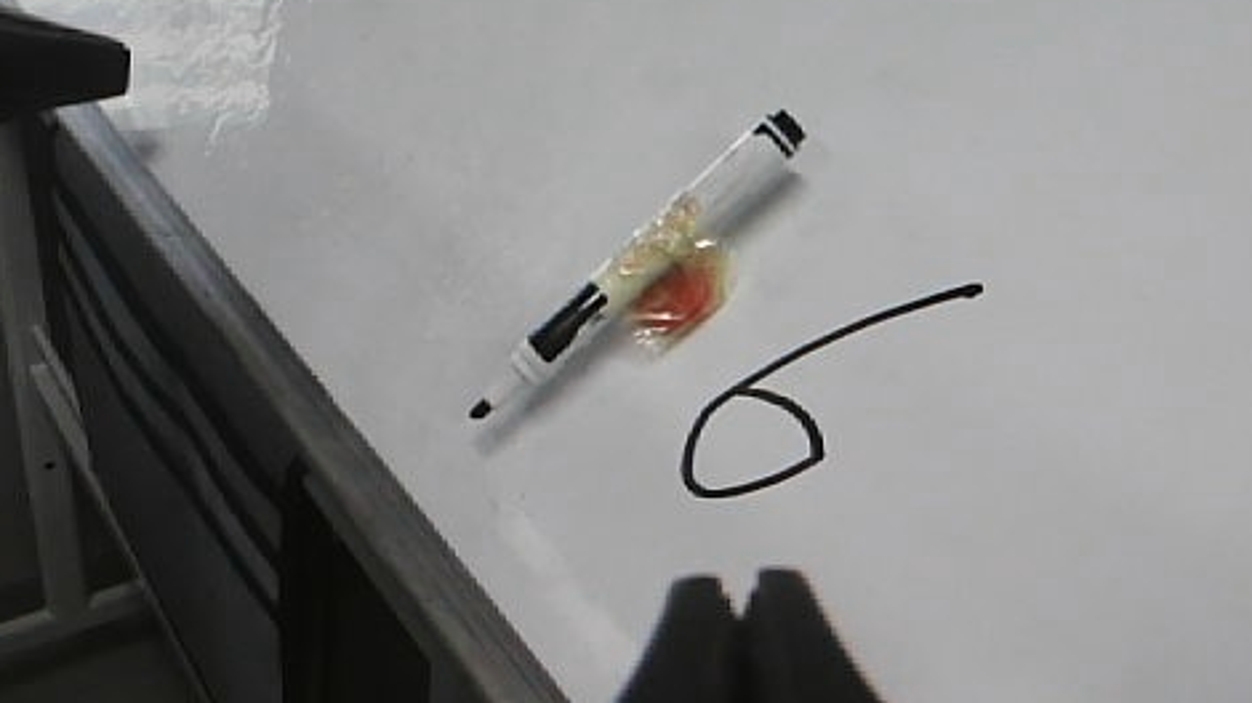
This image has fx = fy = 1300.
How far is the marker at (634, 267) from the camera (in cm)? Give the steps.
Physical size ≈ 14.3 cm
Endpoints: (474, 405), (797, 127)
Size in the image = sqrt((797 - 474)^2 + (405 - 127)^2) = 426 px
Distance from the camera = focal length * physical size / size in the image = 1300 * 14.3 / 426 = 43.6 cm
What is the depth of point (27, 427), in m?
1.202
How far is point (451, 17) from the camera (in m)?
0.550
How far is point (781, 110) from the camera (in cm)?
42.9
